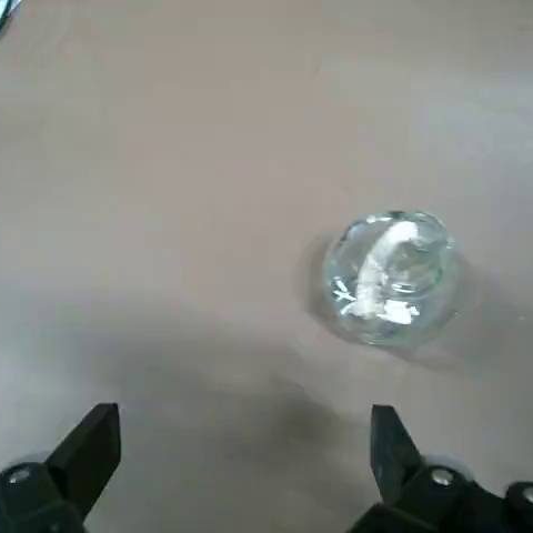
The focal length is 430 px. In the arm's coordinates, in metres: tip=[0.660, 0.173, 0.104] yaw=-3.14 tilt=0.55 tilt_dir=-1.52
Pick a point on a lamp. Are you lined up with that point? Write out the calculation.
Lamp: pixel (392, 278)
Where the gripper would land: (264, 431)
Error right in the picture ≈ 0.066 m
Error up in the picture ≈ 0.067 m
Picture right, in the arm's axes = (cos(yaw), sin(yaw)) = (cos(-3.14), sin(-3.14)) = (-1.000, -0.002)
Picture up, in the arm's axes = (-sin(yaw), cos(yaw)) = (0.002, -1.000)
Move = error right × picture right + error up × picture up = 0.066 × (-1.000, -0.002) + 0.067 × (0.002, -1.000) = (-0.066, -0.067) m
Target = tip + move = (0.660, 0.173) + (-0.066, -0.067) = (0.594, 0.106) m
Length of the move = √((-0.066)² + (-0.067)²) = 0.094 m
Lined up (within 0.02 m)? 0.094 ≥ 0.02, so no
